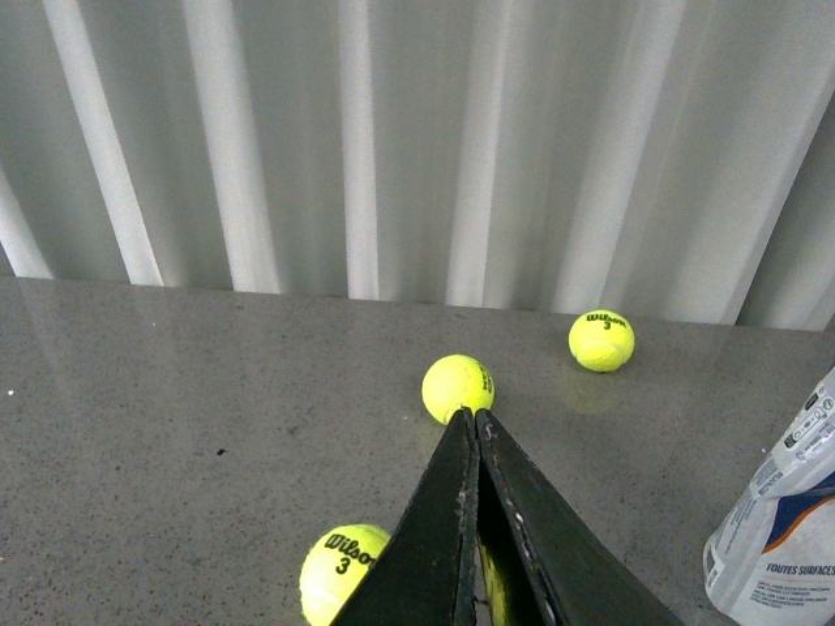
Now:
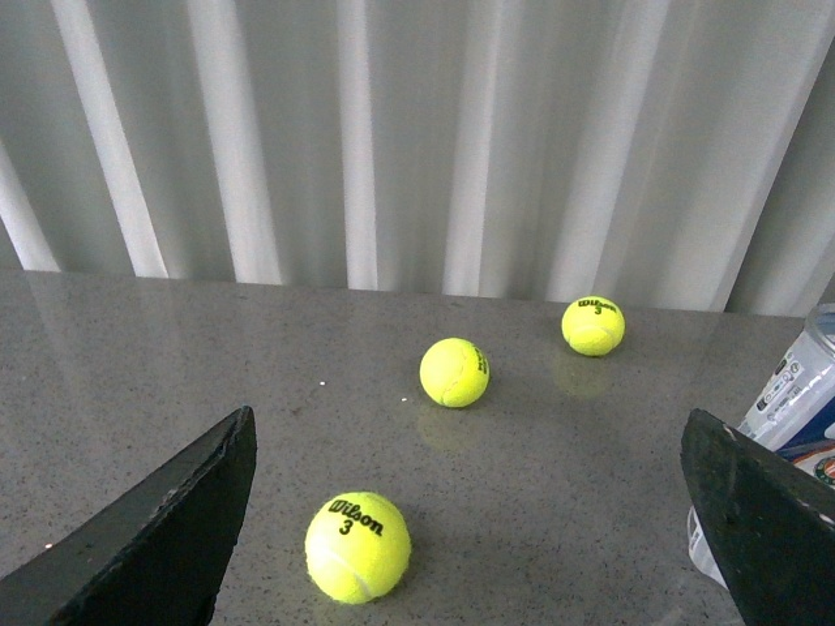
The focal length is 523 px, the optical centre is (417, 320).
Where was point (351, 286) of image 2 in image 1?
[351, 295]
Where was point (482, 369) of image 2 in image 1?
[486, 388]
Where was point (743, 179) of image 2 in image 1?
[757, 189]
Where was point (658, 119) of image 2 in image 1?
[670, 127]
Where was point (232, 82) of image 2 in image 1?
[230, 86]
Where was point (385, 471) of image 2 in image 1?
[385, 496]
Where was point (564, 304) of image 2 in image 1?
[571, 316]
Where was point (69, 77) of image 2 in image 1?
[61, 80]
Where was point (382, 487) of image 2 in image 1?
[382, 513]
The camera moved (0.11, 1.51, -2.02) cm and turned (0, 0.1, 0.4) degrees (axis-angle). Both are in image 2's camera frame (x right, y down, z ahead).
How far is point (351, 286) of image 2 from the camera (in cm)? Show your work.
Same point in image 1: (351, 295)
Lens distortion: small
Without the rotation = (351, 295) rotated by (0, -0.1, -0.4) degrees = (350, 295)
Shift in y = 295 - 286 = 9 px, too small to triangulate
Depth ≈ 72.5 cm
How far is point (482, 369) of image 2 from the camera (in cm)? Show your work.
Same point in image 1: (486, 388)
Lens distortion: small
Without the rotation = (486, 388) rotated by (0, -0.1, -0.4) degrees = (486, 388)
Shift in y = 388 - 369 = 19 px
Pixels from centre = 388 - 320 = 68 px
Depth = (focal length * move down - pixels from centre * move ahead) / shift = (523 * 1.51 - 68 * (-2.02)) / 19 = (789.73 - (-137.36)) / 19 = 927.09 / 19 = 48.8 cm
